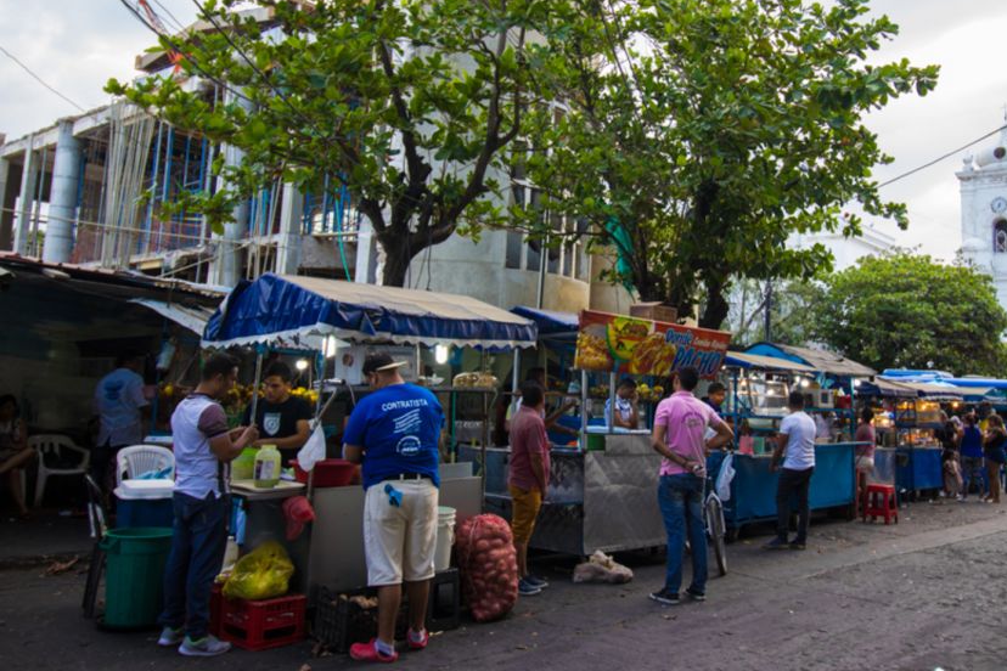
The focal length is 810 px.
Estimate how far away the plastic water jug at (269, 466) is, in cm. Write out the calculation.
Edges: (267, 444), (267, 487)
Actual size ≈ 31.9 cm
Apparent size = 487 - 444 = 43 px
Distance from the camera = focal length × actual size / apparent size = 810 × 31.9 / 43 = 600.9 cm
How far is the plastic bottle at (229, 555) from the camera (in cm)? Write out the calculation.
Edges: (230, 536), (222, 573)
Actual size ≈ 28.7 cm
Apparent size = √((230 - 222)² + (573 - 536)²) = 38 px
Distance from the camera = focal length × actual size / apparent size = 810 × 28.7 / 38 = 611.8 cm
